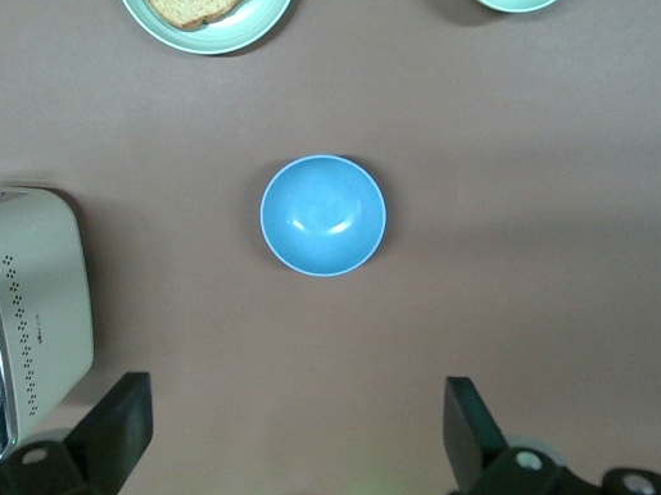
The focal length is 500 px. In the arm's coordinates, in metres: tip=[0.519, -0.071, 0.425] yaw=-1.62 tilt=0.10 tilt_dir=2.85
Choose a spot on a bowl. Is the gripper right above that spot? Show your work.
Bowl: at (321, 207)
Spot straight below the gripper: (329, 202)
Offset right in the image ≈ -0.011 m
Offset up in the image ≈ -0.006 m
Image right, in the arm's axes = (cos(yaw), sin(yaw)) = (cos(-1.62), sin(-1.62)) = (-0.049, -0.999)
Image up, in the arm's axes = (-sin(yaw), cos(yaw)) = (0.999, -0.049)
Move = offset right × image right + offset up × image up = -0.011 × (-0.049, -0.999) + (-0.006) × (0.999, -0.049) = (-0.005, 0.011) m
Goal = tip + move = (0.519, -0.071) + (-0.005, 0.011) = (0.514, -0.060) m
Distance to move = √((-0.005)² + 0.011²) = 0.012 m
Lined up (within 0.02 m)? 0.012 < 0.02, so yes
